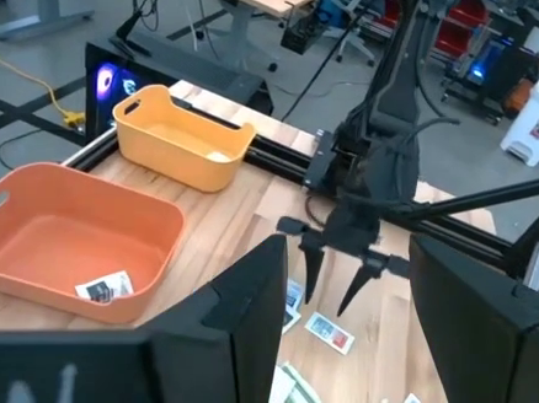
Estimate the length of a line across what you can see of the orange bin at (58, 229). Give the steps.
True size ≈ 15.3 cm
Edges: (40, 302), (83, 174)
Apparent size = √((83 − 40)² + (302 − 174)²) = 135 px
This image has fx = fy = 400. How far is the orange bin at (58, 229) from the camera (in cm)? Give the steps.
Distance = focal length × true size ÷ apparent size = 400 × 15.3 ÷ 135 = 45.3 cm
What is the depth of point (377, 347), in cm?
53.0
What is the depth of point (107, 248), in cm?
50.1
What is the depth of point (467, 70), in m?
3.983
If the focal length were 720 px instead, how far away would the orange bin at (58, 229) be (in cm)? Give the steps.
Distance = focal length × true size ÷ apparent size = 720 × 15.3 ÷ 135 = 81.6 cm
